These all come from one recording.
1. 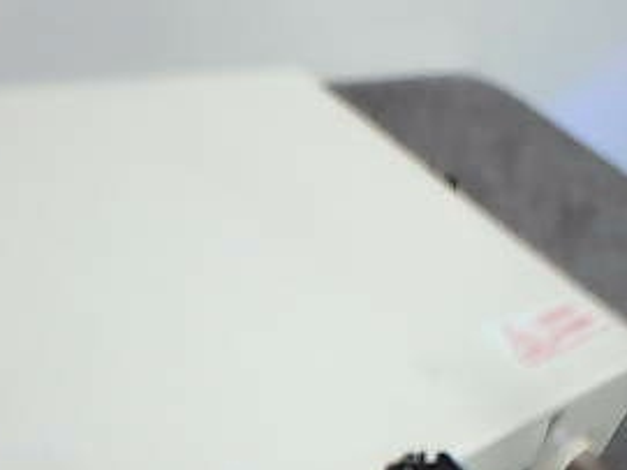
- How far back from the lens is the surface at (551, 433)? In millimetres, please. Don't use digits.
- Three hundred twenty-six millimetres
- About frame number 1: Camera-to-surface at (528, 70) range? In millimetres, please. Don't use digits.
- One thousand one hundred ninety-one millimetres
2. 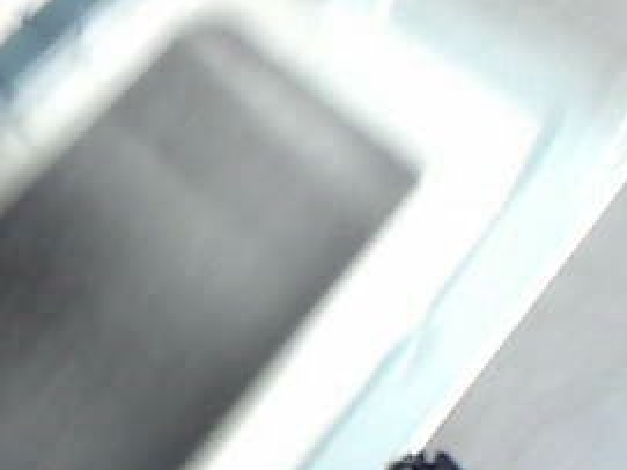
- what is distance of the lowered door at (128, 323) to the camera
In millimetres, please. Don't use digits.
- Three hundred thirty millimetres
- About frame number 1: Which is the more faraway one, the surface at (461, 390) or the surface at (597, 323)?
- The surface at (597, 323)
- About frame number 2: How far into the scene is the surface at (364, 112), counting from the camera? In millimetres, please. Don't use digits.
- Three hundred fifty-six millimetres
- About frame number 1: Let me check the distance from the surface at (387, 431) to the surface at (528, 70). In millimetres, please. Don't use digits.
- Nine hundred sixty-eight millimetres
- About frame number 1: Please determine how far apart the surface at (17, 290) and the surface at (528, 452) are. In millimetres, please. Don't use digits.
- One hundred fifty-seven millimetres
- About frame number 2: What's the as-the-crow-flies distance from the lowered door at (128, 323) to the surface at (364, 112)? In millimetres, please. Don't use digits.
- One hundred four millimetres
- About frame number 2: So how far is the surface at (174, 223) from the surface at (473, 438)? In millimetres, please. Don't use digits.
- One hundred sixteen millimetres
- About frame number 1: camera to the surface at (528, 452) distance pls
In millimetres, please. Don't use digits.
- Three hundred twenty millimetres
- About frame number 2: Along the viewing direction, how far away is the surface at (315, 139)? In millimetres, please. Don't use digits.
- Three hundred fifty-two millimetres
